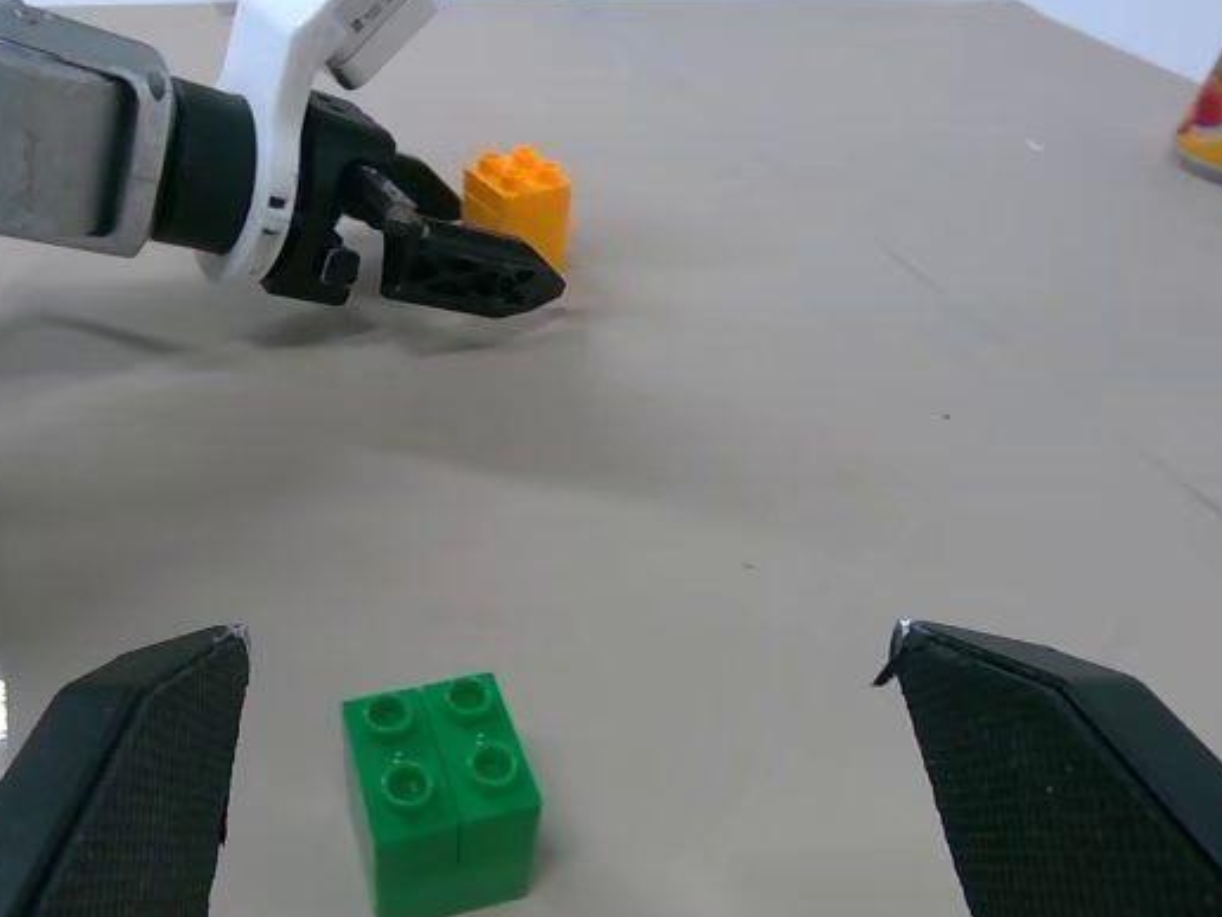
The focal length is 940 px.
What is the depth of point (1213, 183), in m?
0.486
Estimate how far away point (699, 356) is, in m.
0.330
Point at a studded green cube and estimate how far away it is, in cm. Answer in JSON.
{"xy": [444, 797], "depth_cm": 16.5}
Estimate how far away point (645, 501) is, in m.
0.274
